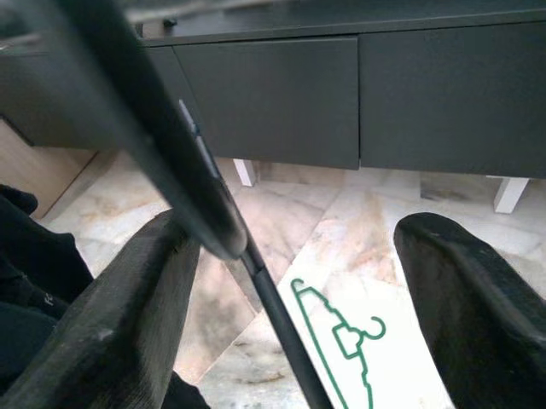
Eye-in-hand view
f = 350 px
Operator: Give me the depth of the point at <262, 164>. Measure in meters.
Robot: 1.16 meters
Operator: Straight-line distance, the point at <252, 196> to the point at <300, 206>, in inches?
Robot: 6 inches
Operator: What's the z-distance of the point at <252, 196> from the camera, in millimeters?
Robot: 1077 millimeters
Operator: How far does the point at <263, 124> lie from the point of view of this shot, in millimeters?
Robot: 784 millimeters
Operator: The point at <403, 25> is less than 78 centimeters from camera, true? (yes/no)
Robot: yes
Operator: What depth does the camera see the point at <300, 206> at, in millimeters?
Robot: 1018 millimeters
